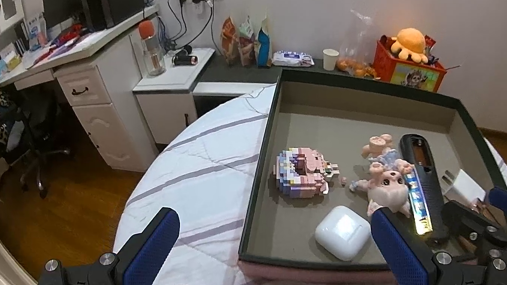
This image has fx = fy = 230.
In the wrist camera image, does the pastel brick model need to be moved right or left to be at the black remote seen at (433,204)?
Right
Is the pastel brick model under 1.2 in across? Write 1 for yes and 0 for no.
0
